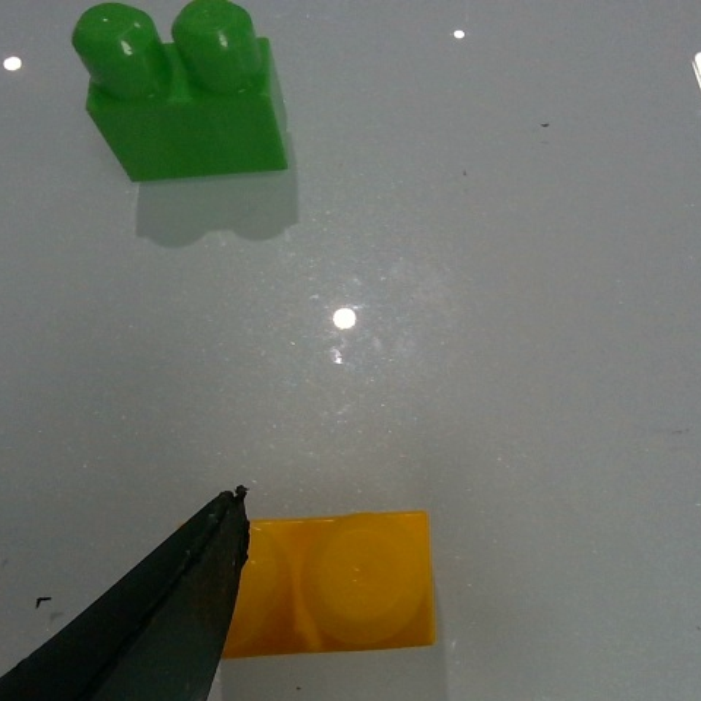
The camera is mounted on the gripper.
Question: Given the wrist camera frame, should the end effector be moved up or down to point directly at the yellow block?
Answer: down

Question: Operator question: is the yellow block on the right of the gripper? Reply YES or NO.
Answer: NO

